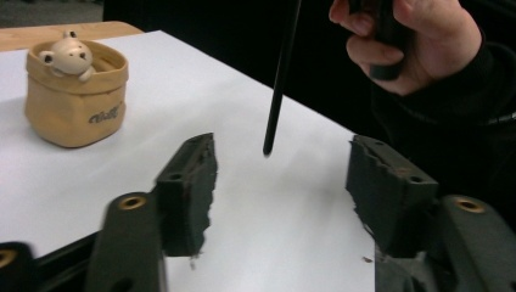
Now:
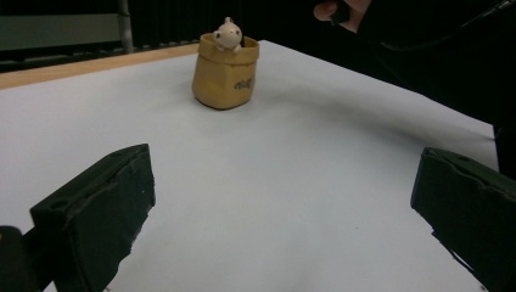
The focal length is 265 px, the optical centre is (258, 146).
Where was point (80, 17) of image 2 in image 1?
out of view
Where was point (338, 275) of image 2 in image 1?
out of view
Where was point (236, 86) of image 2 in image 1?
[92, 120]
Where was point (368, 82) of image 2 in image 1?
[270, 95]
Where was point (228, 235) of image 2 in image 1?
out of view
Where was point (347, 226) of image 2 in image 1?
out of view
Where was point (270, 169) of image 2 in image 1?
hidden
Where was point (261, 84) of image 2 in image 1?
[141, 100]
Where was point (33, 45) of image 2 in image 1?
out of view
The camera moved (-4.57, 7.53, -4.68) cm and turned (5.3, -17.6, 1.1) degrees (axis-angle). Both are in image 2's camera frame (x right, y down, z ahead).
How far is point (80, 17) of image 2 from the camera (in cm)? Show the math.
Match in image 1: out of view, so can't triangulate
Depth ~ 144.5 cm
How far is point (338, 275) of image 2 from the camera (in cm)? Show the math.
Match in image 1: out of view, so can't triangulate
Depth ~ 17.9 cm
